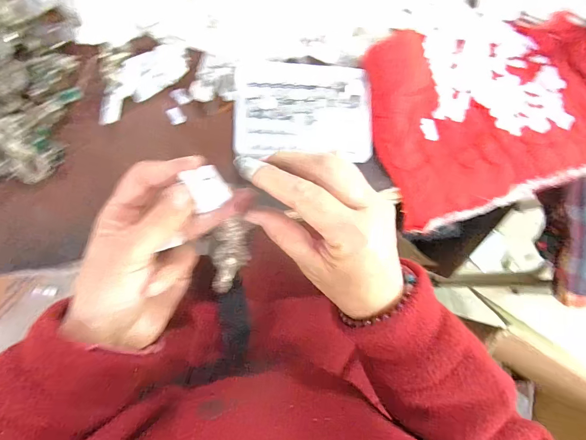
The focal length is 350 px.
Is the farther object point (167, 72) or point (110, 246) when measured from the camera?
point (167, 72)

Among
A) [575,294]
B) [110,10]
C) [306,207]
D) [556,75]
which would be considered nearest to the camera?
[306,207]

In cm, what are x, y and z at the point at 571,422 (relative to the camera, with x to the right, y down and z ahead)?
(58.7, 42.7, 73.4)

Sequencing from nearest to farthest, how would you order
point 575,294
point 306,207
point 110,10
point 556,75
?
point 306,207 < point 110,10 < point 556,75 < point 575,294

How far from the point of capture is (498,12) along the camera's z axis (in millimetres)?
388

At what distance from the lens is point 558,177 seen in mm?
388

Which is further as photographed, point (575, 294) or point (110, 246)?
point (575, 294)

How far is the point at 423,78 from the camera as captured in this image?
0.374 meters

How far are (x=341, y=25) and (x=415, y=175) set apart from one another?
178 mm

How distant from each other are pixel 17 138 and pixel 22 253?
0.128 meters

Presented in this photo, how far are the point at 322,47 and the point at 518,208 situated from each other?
1.027 meters

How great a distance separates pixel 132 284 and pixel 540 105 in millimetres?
450

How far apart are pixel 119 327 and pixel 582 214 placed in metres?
0.780

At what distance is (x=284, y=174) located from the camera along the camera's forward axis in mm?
208

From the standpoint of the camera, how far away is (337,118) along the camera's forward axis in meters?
0.348

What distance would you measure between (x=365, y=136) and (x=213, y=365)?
0.273 metres

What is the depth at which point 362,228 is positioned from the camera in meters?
0.197

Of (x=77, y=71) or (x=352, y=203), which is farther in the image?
(x=77, y=71)

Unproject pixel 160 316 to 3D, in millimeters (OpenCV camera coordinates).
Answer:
(-94, 68, 247)

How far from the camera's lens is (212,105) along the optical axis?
359mm

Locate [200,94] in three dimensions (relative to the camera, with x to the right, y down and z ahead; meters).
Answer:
(-0.094, -0.128, 0.354)

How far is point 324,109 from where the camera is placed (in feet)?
1.139

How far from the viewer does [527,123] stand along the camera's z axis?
1.264 ft
